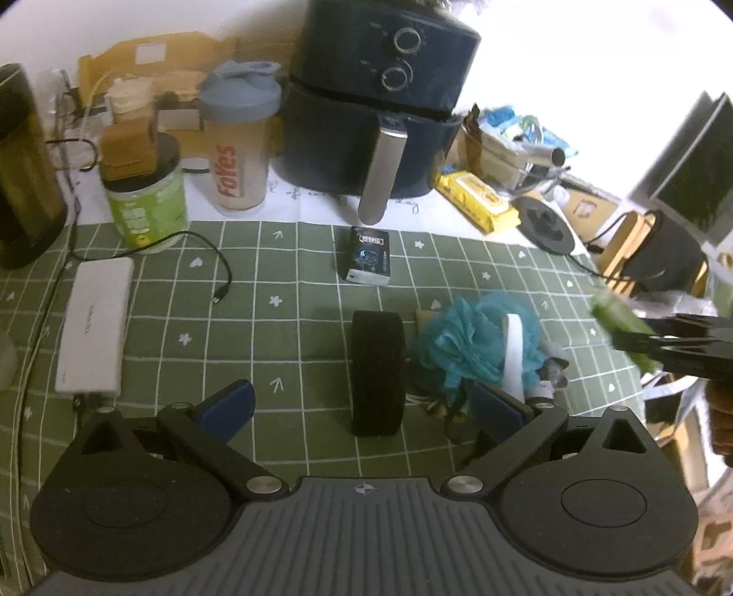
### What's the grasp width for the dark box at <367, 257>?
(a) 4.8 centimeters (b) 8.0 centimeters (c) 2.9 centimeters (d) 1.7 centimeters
(a) 4.8 centimeters

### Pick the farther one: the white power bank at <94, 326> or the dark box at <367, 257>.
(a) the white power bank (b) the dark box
(b) the dark box

